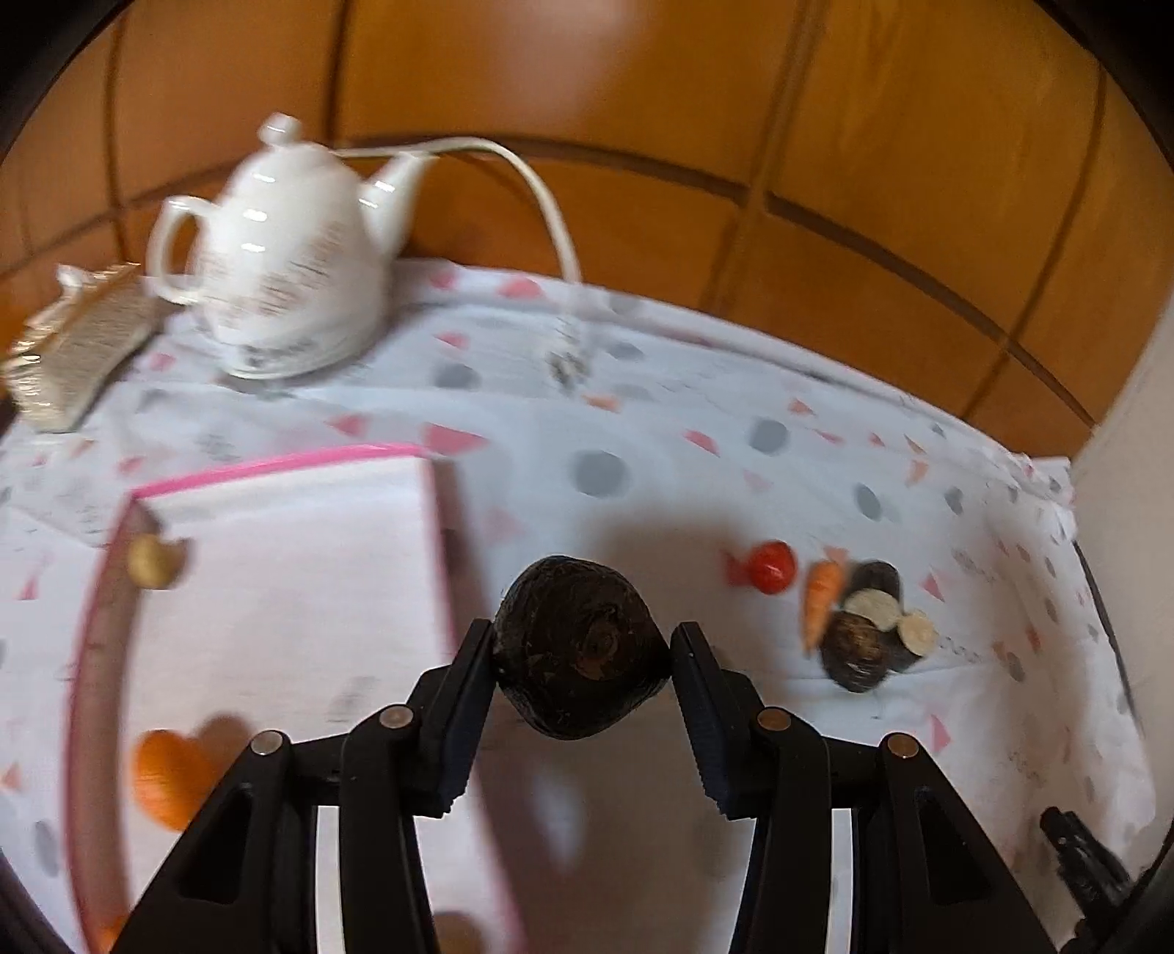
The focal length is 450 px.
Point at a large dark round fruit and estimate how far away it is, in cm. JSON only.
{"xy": [580, 646], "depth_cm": 9.7}
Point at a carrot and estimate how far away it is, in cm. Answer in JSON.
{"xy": [819, 599], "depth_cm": 21.1}
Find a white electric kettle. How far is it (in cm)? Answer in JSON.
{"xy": [279, 257], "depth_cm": 19.6}
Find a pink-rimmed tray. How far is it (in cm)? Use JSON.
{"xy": [434, 529], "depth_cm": 17.7}
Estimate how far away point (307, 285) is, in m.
0.218
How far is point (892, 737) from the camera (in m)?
0.062
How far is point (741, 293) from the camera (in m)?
0.362
